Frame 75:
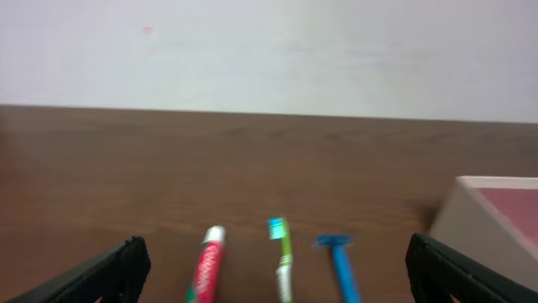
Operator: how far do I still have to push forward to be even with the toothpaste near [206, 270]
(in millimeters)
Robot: 108
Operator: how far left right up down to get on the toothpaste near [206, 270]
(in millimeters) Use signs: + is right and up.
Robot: -60, -137
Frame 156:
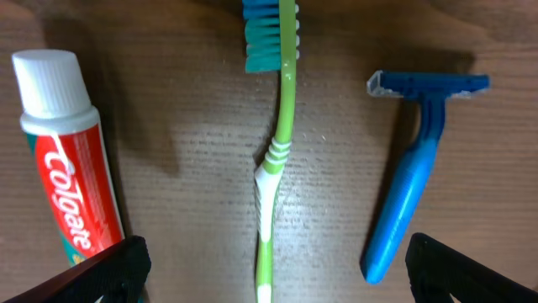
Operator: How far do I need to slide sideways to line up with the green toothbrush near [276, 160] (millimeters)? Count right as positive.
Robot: 3
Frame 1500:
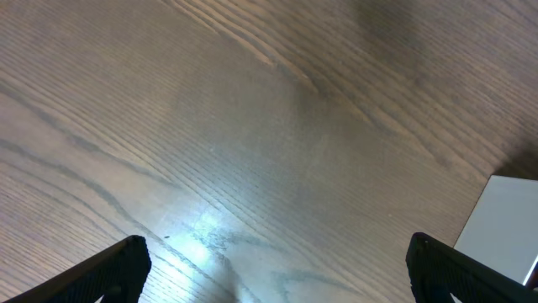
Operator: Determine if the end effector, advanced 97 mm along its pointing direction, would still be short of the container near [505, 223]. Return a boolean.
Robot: True
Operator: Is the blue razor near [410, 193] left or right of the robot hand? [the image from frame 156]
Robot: right
